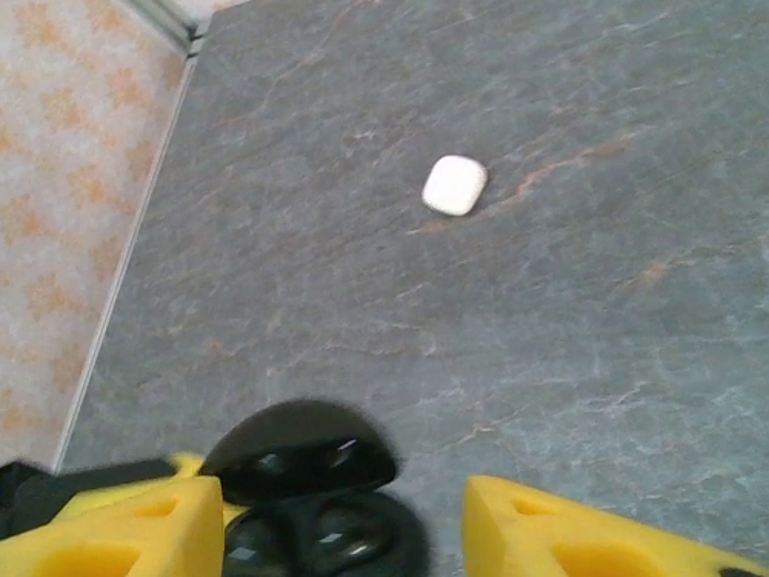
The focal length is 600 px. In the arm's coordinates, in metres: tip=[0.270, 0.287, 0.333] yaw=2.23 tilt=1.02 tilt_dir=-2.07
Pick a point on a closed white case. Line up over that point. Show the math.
Closed white case: at (454, 186)
Where the gripper would land: (440, 517)
Offset right in the image: about -0.086 m (as if seen from straight overhead; perspective puts the point's pixel right of the landing spot)
Offset up in the image: about 0.255 m
Image right, in the arm's axes = (cos(yaw), sin(yaw)) = (cos(2.23), sin(2.23)) = (-0.612, 0.790)
Image up, in the arm's axes = (-sin(yaw), cos(yaw)) = (-0.790, -0.612)
Move = offset right * image right + offset up * image up = -0.086 * (-0.612, 0.790) + 0.255 * (-0.790, -0.612) = (-0.149, -0.224) m
Goal = tip + move = (0.270, 0.287) + (-0.149, -0.224) = (0.121, 0.063) m
Distance to move = sqrt((-0.149)^2 + (-0.224)^2) = 0.269 m
Lined up to begin with (within 0.02 m)? 0.269 >= 0.02, so no
